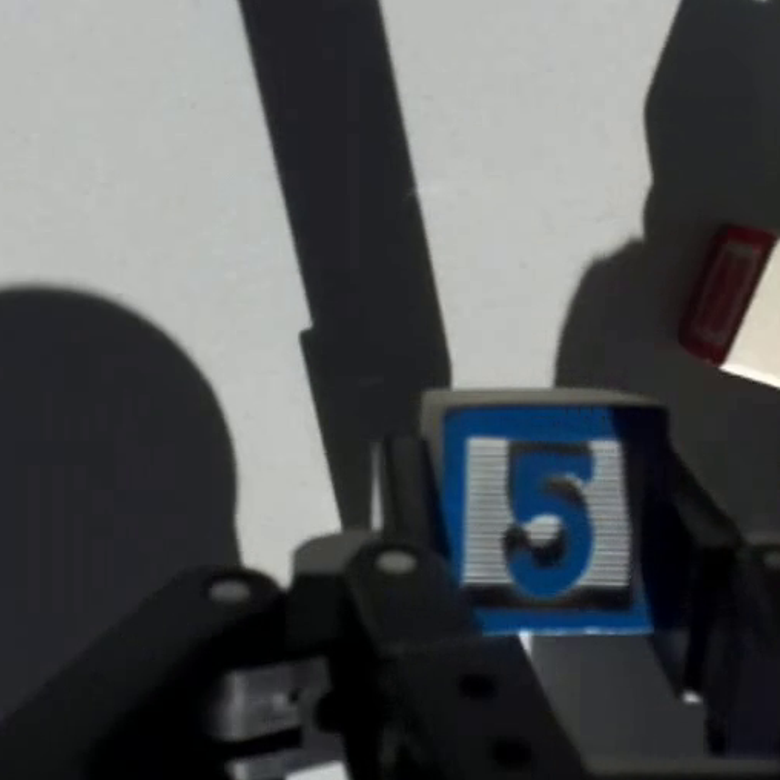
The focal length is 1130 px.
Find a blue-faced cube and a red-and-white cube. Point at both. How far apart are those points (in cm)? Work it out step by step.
Blue-faced cube: at (545, 455), depth ≈ 14.5 cm
Red-and-white cube: at (771, 324), depth ≈ 22.8 cm
Difference across the image ≈ 6.7 cm
Depth difference = 22.8 - 14.5 = 8.3 cm
Distance = √(difference across the image² + depth difference²) = √(6.7² + 8.3²) = 10.7 cm
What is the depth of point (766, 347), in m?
0.229
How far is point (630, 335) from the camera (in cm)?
25.7
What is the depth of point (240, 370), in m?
0.256
